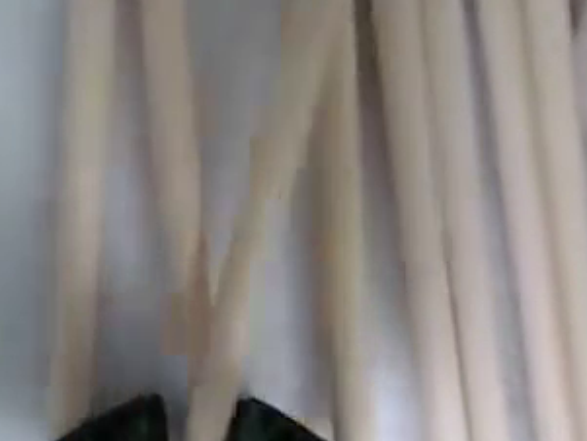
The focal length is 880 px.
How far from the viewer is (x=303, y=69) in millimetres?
127

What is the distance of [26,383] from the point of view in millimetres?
131

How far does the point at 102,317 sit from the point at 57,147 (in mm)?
27

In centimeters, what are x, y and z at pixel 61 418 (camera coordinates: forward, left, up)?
(13.1, 3.5, -3.0)

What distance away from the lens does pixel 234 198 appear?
0.130 m

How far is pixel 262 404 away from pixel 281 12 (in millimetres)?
57

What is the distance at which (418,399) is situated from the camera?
143 mm

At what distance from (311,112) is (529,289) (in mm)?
43

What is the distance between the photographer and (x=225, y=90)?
131 millimetres

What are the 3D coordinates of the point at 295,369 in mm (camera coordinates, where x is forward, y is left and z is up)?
(137, 0, -23)

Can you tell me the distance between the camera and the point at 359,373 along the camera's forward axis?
0.136 meters

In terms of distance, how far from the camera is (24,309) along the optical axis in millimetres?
129

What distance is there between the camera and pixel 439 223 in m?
0.136

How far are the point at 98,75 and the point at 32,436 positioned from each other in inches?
2.23

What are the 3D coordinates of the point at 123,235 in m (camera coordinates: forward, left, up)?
(0.131, 0.025, -0.002)

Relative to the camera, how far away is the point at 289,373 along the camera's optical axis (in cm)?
13.7
